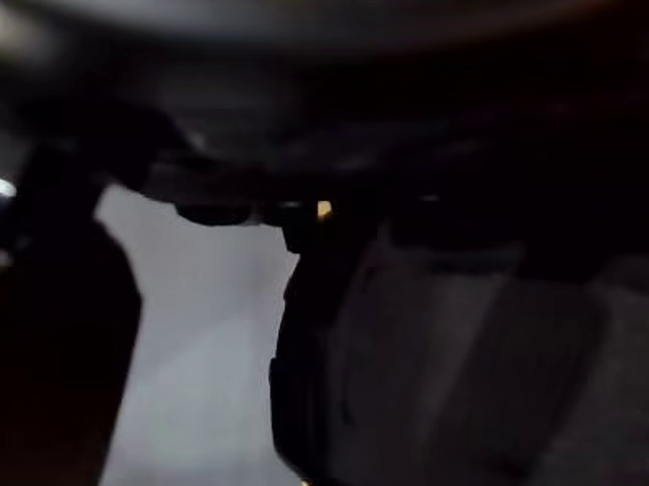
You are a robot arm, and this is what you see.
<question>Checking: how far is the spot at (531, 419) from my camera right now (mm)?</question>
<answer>Roughly 110 mm.</answer>
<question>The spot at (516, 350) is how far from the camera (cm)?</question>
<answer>Roughly 11.8 cm.</answer>
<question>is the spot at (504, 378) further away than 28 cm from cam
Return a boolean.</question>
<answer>False</answer>
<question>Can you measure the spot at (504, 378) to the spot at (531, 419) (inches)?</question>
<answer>Roughly 0.4 in.</answer>
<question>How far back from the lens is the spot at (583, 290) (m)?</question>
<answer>Roughly 0.107 m.</answer>
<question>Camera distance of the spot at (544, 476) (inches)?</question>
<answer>Roughly 4.1 in.</answer>
